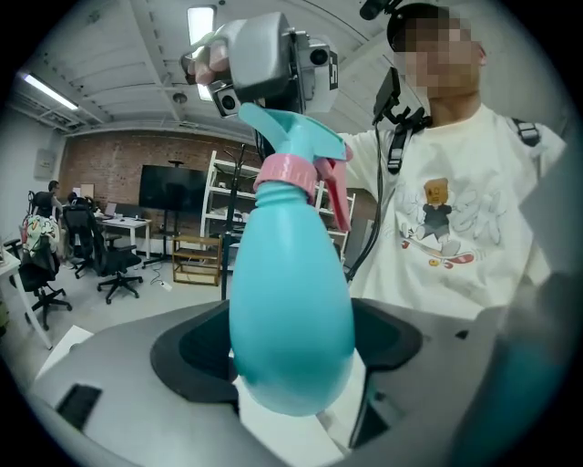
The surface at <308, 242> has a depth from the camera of 0.06 m.
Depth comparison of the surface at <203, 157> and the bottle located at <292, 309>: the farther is the surface at <203, 157>.
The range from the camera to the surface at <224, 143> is 2.28 m.
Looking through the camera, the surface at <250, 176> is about 2.55 m away.
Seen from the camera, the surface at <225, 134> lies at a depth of 2.18 m.
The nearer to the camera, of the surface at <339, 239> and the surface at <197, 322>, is the surface at <197, 322>.
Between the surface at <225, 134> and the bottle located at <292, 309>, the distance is 3.15 m.
